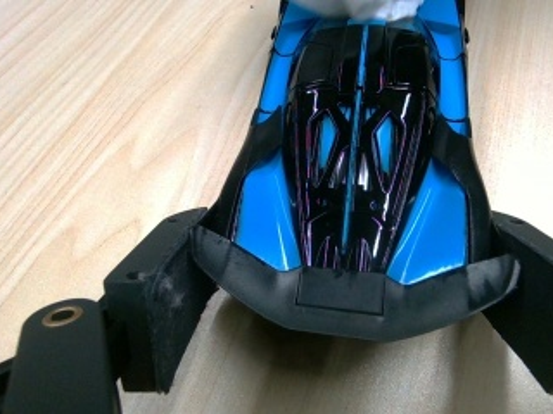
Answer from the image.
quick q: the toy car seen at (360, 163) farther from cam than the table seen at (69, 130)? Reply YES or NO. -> NO
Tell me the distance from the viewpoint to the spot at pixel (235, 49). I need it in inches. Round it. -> 7 in, roughly.
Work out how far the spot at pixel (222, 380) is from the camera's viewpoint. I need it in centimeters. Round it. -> I'd say 10 cm.
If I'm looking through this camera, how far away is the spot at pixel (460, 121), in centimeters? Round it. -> Roughly 9 cm.
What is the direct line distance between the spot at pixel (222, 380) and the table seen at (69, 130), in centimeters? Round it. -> My estimate is 12 cm.
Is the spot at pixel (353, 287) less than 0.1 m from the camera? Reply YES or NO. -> YES
